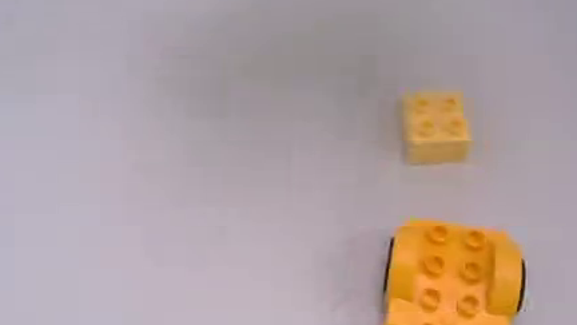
Q1. Once the photo is flipped top to bottom, which side of the frame holds the yellow rectangular plastic brick at 437,137, left or right?
A1. Right.

Q2. Which border of the frame, right or left, lies furthest from the yellow rectangular plastic brick at 437,137?
A2. Left.

